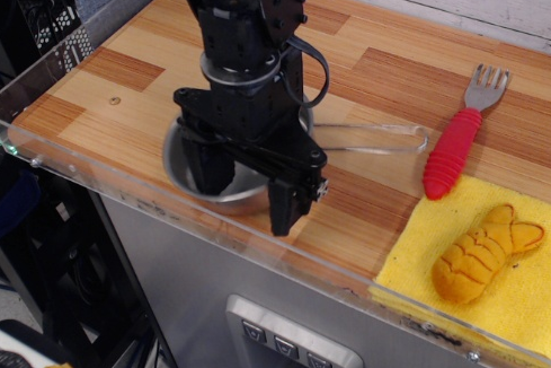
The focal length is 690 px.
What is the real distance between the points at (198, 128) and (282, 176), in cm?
6.2
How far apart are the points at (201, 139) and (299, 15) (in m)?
0.098
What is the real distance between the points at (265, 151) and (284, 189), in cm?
2.2
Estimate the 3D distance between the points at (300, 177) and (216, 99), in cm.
6.0
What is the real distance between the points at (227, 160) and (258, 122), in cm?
7.3
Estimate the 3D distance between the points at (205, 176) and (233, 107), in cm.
7.2
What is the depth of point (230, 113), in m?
0.356
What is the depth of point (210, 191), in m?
0.416
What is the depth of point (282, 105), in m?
0.371
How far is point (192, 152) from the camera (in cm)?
39.5
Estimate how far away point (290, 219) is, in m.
0.380
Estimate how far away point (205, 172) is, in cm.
40.4
